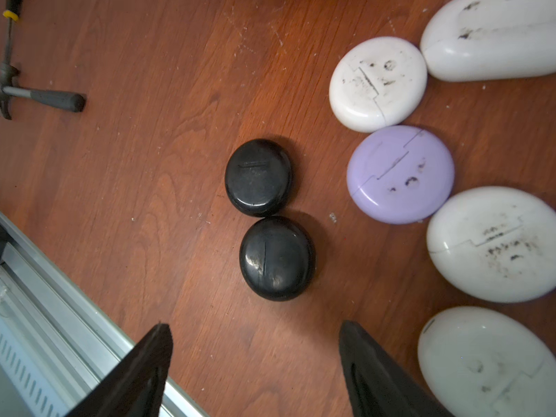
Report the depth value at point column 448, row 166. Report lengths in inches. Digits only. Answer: 4.7
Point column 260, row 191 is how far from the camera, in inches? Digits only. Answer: 5.7
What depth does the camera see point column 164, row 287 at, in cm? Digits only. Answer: 18.5
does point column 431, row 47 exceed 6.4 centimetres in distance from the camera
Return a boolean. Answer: True
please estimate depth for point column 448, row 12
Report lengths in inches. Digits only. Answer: 4.8
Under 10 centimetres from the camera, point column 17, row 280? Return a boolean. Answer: False
